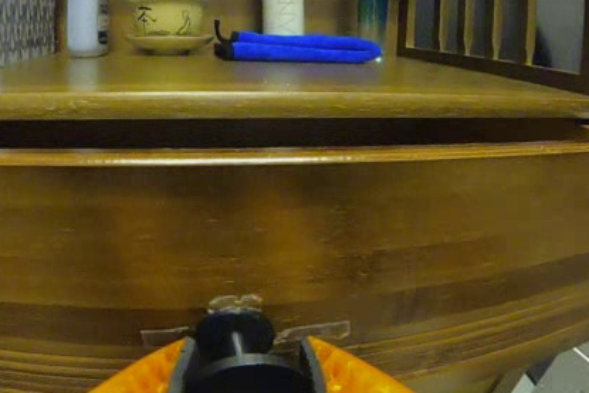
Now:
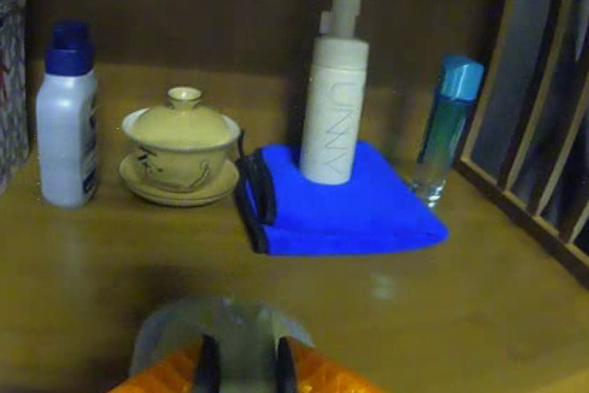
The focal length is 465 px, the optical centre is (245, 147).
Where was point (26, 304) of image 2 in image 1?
[52, 69]
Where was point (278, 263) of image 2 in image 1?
[244, 70]
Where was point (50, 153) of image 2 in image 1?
[75, 11]
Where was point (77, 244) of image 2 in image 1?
[92, 61]
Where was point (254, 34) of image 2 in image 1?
out of view
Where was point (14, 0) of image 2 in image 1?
out of view
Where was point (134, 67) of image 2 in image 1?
out of view
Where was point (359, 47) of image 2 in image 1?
out of view
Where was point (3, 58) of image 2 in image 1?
out of view
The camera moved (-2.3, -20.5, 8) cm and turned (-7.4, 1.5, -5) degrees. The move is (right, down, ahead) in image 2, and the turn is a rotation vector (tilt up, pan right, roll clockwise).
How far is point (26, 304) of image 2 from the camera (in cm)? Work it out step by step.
Match in image 1: (52, 69)
Lens distortion: too large to triangulate
Depth by eye ~ 20.7 cm
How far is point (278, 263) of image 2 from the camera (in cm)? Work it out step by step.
Match in image 1: (244, 70)
Lens distortion: too large to triangulate
Depth by eye ~ 27.4 cm
